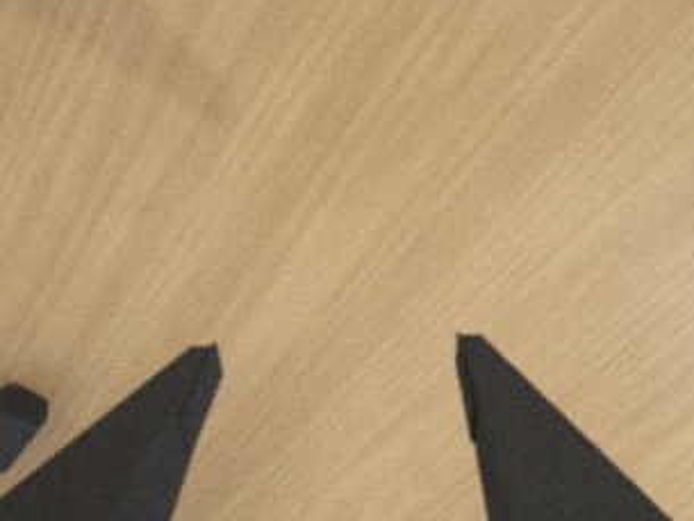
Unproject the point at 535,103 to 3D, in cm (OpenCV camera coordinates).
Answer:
(3.9, -3.2, 11.7)

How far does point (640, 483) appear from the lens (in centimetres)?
16.4

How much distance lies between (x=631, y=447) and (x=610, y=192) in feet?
0.259

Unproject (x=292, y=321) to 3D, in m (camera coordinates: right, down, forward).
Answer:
(-0.013, 0.015, 0.147)

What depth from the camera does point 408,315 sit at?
0.143 metres

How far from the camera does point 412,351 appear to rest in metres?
0.148

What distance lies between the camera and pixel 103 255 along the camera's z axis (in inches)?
5.62

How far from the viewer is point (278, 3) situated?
0.371 ft

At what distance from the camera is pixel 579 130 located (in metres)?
0.119

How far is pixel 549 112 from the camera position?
118mm

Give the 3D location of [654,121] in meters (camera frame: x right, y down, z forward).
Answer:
(0.064, -0.029, 0.116)

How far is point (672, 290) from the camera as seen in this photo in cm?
13.4

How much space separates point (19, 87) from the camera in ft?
0.412
